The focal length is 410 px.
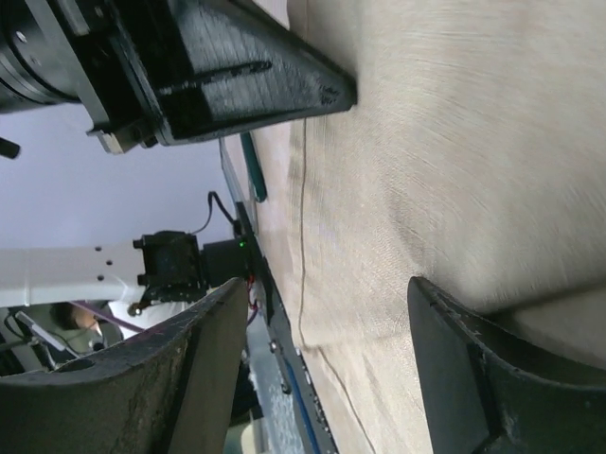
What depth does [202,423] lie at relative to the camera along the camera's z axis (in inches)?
3.90

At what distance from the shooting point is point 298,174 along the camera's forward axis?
0.284 metres

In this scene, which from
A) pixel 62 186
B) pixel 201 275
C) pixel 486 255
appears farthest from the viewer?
pixel 62 186

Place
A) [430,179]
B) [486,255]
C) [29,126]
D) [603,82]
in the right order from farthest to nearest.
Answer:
1. [29,126]
2. [430,179]
3. [486,255]
4. [603,82]

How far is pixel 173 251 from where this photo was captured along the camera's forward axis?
52.5cm

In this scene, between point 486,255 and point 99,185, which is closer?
point 486,255

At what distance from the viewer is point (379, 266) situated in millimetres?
183

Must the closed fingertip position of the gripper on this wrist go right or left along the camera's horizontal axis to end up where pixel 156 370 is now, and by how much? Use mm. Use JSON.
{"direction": "left", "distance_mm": 35}

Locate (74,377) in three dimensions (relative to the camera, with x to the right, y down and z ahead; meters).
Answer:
(-0.034, 0.023, 0.064)

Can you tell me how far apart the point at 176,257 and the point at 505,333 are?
0.477 m

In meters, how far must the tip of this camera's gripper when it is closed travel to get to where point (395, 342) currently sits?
0.055

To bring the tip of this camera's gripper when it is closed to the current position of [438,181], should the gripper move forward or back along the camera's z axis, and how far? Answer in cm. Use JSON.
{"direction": "back", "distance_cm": 2.2}

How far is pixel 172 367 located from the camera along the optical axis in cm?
8.2

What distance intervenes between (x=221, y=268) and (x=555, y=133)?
49.4 cm

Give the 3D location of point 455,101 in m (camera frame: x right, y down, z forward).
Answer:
(0.043, -0.035, 0.112)

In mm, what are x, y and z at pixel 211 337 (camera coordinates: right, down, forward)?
(-23, 28, 105)

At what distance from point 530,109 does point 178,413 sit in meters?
0.100

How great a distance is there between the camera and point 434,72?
0.119 m

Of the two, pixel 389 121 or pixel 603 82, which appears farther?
pixel 389 121

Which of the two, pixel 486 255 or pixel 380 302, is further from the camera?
pixel 380 302

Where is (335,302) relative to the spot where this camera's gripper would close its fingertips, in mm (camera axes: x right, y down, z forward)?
(12, 26, 109)

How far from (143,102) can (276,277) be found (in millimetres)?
296

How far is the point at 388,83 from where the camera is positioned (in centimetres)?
14.6

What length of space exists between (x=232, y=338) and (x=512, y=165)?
9.3 centimetres

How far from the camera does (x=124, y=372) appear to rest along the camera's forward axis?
70 millimetres

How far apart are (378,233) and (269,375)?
0.550 m

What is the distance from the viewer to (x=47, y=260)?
455mm
